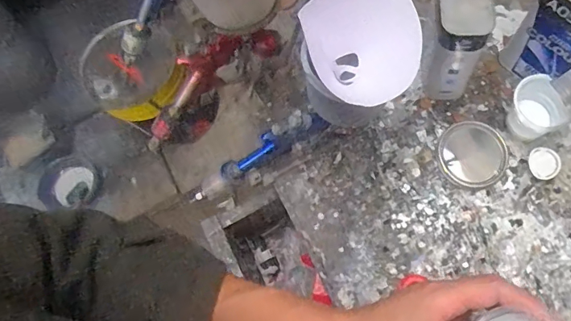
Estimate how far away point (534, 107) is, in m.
0.591
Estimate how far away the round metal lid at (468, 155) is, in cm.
63.0
